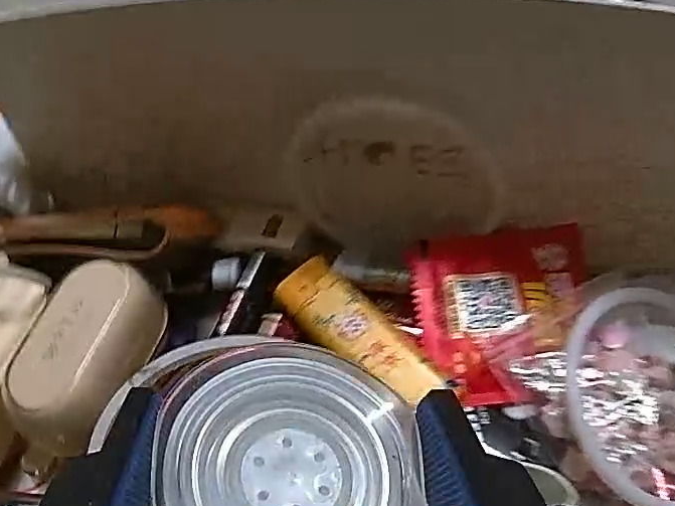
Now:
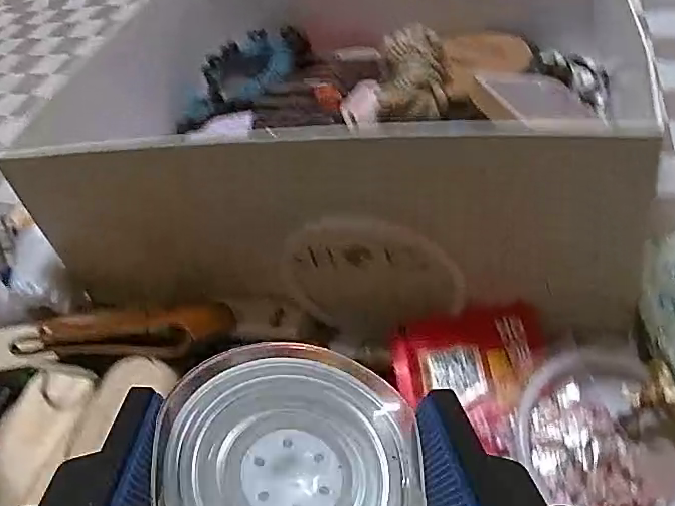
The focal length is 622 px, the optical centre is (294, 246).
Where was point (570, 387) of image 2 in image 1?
[621, 329]
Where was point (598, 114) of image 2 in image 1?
hidden
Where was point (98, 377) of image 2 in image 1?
[53, 283]
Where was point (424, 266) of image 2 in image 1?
[457, 170]
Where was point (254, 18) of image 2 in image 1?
out of view
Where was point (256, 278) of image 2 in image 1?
[249, 177]
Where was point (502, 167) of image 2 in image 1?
[570, 49]
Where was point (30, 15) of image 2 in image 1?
out of view
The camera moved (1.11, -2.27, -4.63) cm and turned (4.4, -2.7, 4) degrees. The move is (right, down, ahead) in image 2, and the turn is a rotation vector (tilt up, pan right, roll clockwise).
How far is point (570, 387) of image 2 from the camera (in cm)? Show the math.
Match in image 1: (621, 329)
Lens distortion: too large to triangulate
Depth by eye: about 22.9 cm
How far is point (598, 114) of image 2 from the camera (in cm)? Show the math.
Match in image 1: hidden, so can't triangulate
Depth by eye: about 32.2 cm
